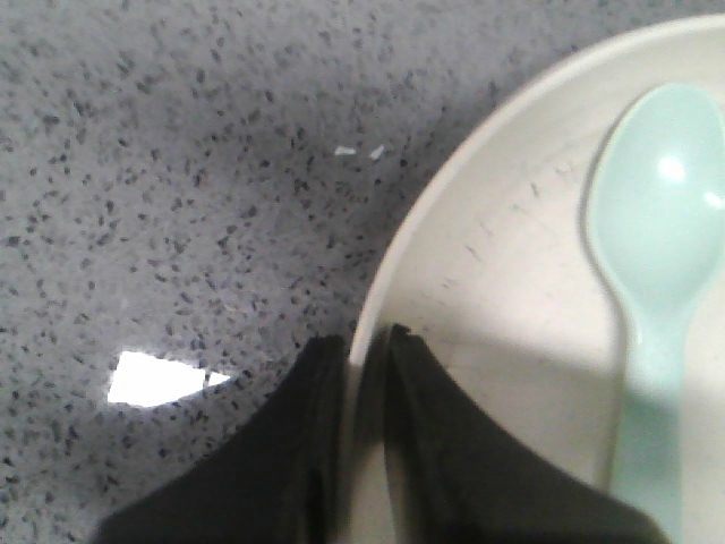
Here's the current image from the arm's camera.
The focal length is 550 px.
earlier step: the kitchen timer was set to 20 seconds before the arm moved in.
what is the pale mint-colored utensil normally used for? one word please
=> eating
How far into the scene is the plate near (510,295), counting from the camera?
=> 14.2 cm
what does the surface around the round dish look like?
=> grey with dark speckles
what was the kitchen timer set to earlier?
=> 20 seconds
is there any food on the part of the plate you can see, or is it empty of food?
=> no food on it
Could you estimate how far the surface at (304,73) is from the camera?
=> 14.0 cm
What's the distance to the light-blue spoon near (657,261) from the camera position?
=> 14.2 cm
